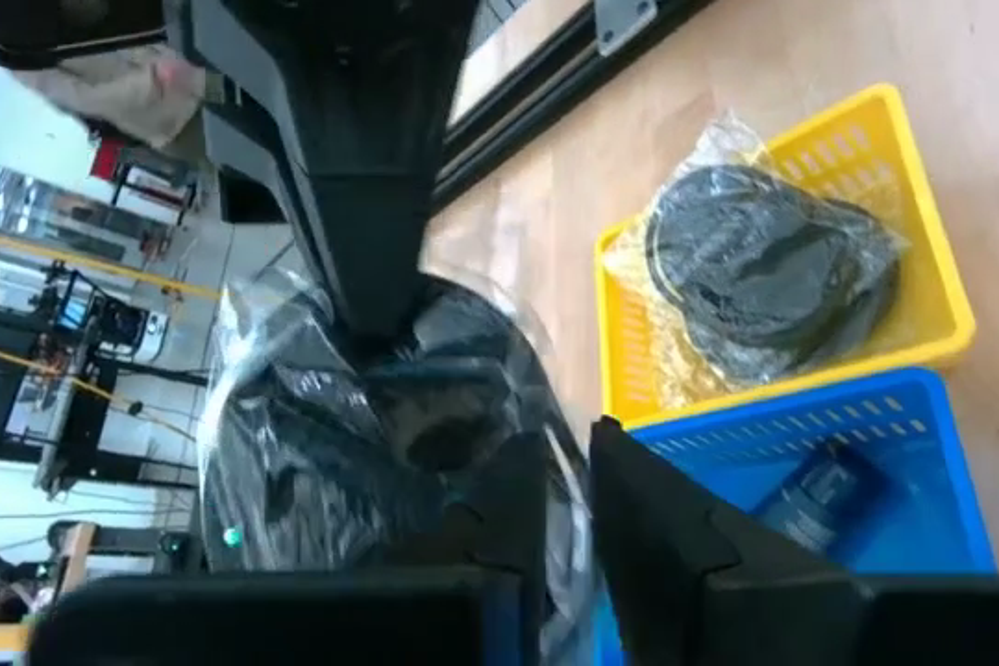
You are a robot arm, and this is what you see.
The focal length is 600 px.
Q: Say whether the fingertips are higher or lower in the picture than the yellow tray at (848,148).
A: Lower
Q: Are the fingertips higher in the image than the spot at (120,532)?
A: Yes
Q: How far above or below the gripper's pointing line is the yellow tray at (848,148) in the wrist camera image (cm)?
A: Up: 4.5 cm
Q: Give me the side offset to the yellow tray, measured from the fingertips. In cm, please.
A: Right: 13.5 cm
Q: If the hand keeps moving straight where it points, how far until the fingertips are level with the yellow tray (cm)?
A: 16.9 cm
